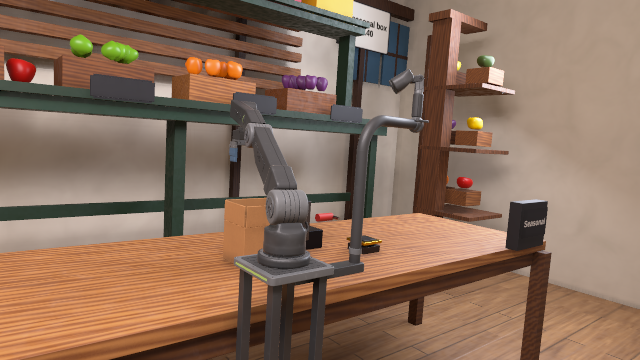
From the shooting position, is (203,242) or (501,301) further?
(501,301)

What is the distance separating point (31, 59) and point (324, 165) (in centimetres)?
281.9

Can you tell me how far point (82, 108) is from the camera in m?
2.356

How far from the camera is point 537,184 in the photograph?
4125 mm

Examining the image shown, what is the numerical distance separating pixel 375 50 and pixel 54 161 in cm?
340.4

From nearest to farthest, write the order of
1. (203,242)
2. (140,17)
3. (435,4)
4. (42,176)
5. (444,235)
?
1. (203,242)
2. (444,235)
3. (42,176)
4. (140,17)
5. (435,4)

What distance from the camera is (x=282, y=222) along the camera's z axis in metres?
1.049

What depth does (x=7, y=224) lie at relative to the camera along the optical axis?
3.046 m

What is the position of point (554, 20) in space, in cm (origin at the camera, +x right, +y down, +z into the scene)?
(217.6, -148.0, 398.6)

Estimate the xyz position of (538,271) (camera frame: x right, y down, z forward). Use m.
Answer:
(1.154, 0.483, 2.270)

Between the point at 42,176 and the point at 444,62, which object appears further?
the point at 444,62

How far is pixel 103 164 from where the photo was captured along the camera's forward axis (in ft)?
11.118

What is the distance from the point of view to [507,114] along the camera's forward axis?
4349 mm

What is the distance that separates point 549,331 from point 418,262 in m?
1.839

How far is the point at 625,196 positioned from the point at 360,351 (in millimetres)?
2674

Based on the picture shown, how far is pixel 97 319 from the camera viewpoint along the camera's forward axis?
3.468ft

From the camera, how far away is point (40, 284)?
1.258m

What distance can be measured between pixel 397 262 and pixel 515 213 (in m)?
0.723

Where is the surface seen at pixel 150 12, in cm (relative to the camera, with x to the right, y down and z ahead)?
(-130.2, -128.7, 330.1)

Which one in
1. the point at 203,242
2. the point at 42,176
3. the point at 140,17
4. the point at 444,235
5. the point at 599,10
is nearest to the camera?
the point at 203,242

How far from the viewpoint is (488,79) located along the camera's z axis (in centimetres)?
362.8

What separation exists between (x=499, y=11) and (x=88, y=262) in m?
4.418

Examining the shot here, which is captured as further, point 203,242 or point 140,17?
point 140,17
